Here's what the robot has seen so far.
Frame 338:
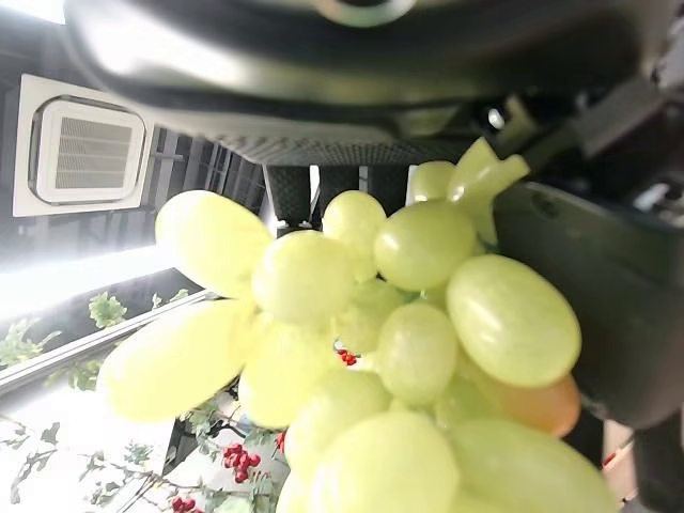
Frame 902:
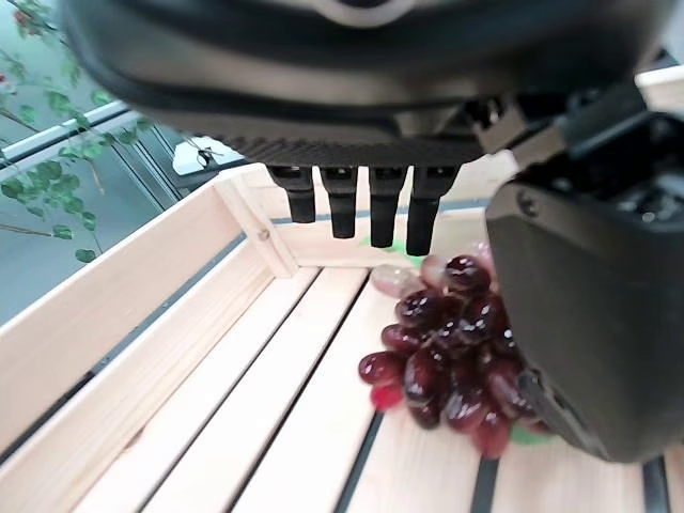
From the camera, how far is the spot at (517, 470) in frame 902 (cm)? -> 16.8 centimetres
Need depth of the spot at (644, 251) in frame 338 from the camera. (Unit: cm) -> 4.6 centimetres
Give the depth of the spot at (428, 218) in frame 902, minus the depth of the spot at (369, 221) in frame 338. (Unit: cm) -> 4.7 centimetres
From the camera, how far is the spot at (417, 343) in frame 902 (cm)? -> 19.9 centimetres
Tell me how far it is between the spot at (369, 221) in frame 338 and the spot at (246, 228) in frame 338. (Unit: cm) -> 3.9 centimetres
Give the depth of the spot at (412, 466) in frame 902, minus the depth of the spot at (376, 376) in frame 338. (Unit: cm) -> 10.2 centimetres
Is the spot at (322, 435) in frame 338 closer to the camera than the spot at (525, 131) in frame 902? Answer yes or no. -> no
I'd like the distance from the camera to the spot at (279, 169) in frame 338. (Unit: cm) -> 11.4 centimetres
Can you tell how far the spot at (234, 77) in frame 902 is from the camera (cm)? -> 4.8 centimetres
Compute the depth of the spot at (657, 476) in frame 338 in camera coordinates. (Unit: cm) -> 7.8 centimetres
